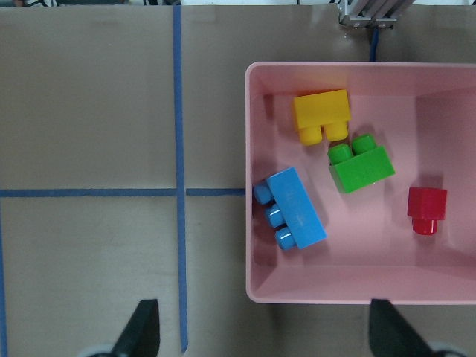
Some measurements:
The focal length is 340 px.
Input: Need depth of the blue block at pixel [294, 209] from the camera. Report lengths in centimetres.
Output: Its depth is about 41.0 cm.
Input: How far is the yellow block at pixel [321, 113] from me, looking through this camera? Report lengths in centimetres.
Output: 40.5 cm from the camera.
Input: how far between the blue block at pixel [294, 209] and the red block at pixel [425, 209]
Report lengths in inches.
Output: About 6.2 in apart.
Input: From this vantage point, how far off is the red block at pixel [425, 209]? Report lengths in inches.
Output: Roughly 16.1 in.
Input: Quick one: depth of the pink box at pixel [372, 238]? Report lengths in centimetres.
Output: Looks like 44.5 cm.
